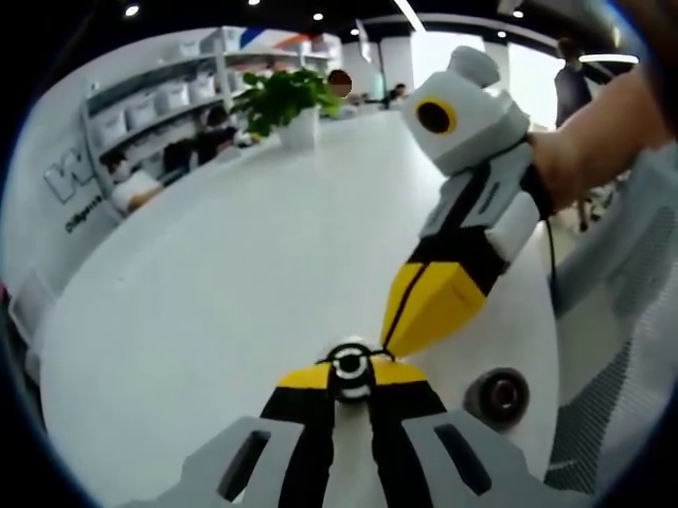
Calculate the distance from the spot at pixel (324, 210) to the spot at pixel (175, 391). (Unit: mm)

~279 millimetres

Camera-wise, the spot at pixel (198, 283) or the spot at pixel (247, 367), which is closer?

the spot at pixel (247, 367)

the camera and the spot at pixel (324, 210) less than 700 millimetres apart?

yes

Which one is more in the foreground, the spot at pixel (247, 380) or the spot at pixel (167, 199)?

the spot at pixel (247, 380)

